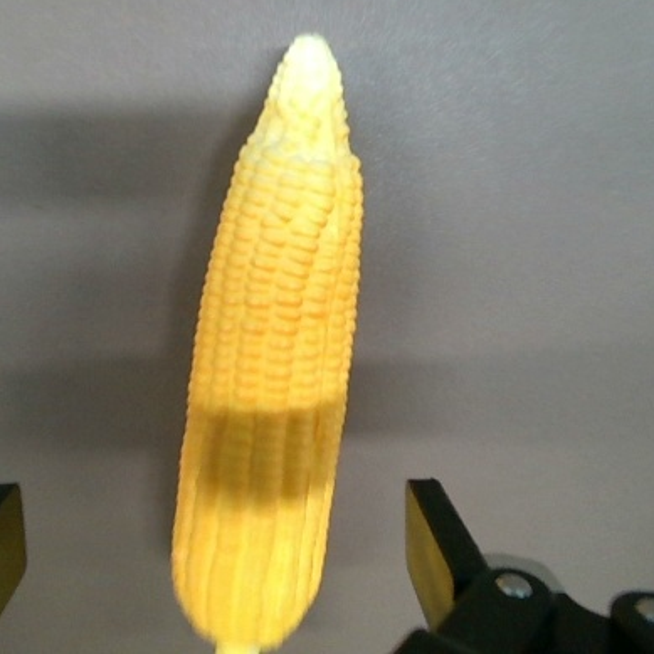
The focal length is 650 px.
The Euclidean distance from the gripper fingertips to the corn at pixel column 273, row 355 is four centimetres.
